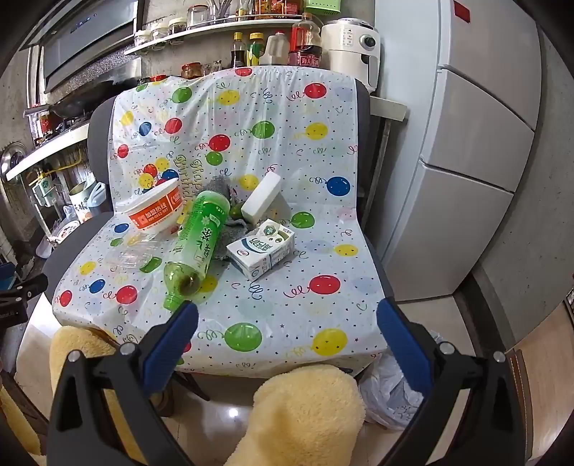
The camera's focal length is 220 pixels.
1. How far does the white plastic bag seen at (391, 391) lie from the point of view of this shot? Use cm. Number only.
37.2
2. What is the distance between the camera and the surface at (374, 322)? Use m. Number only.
0.301
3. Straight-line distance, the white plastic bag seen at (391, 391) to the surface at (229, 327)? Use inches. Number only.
15.4
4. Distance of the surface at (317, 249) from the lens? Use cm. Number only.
43.0
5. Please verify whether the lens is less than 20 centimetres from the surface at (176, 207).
No
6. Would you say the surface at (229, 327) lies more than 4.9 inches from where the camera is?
Yes
